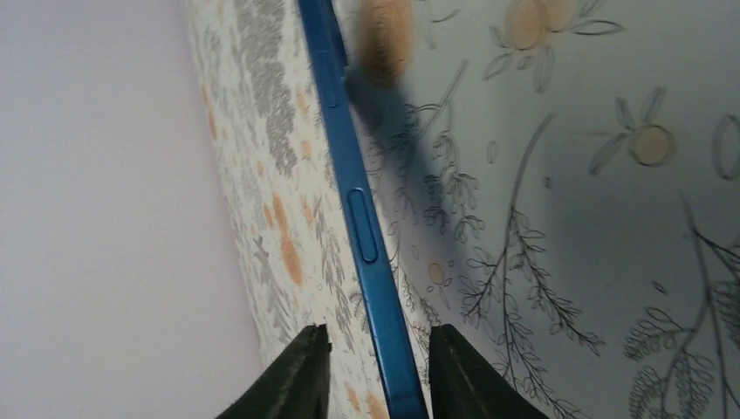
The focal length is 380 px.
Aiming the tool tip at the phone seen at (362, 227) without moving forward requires 0.004 meters left and 0.031 meters up.
